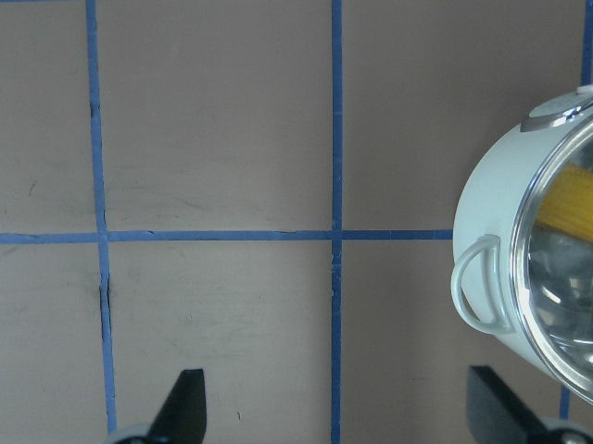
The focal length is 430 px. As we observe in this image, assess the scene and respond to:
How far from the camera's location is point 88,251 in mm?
440

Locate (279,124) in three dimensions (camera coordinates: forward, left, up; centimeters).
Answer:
(42.3, 2.1, 9.6)

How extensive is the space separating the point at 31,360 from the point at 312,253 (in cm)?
32.0

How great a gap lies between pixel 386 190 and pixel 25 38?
38.7cm

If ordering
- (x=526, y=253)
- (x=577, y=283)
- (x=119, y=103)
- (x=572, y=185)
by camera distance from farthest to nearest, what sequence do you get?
(x=119, y=103) > (x=577, y=283) > (x=572, y=185) > (x=526, y=253)

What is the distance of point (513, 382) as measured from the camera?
0.44 metres

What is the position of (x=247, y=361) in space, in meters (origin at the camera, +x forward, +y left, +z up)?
(0.448, 0.055, -0.147)

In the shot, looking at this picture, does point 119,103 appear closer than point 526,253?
No

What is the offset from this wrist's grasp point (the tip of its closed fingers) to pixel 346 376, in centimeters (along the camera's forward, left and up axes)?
(28.7, -3.7, -10.4)

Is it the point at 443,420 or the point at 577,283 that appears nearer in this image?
the point at 577,283

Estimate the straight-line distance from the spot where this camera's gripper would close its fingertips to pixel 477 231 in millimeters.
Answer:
233

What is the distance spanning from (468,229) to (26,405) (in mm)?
487

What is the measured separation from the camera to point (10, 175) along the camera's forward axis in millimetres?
434

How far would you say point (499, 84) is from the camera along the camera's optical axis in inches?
16.35

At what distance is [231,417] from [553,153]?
390 mm

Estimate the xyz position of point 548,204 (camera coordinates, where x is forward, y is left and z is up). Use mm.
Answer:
(337, -196, 13)

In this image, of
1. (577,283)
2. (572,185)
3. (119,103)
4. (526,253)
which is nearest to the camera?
(526,253)

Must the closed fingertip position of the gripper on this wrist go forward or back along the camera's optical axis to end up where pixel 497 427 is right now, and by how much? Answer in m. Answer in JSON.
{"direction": "back", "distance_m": 0.038}

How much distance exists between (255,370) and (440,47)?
0.37 metres

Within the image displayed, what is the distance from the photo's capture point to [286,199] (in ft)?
1.41

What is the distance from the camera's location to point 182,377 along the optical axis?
141mm

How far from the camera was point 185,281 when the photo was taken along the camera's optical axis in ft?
1.45

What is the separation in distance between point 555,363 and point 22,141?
512 millimetres

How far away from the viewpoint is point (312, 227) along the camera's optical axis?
1.420 feet

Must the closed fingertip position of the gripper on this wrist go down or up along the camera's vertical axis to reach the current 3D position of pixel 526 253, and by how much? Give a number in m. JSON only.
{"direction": "up", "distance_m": 0.036}

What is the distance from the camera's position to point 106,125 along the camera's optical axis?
42.7cm
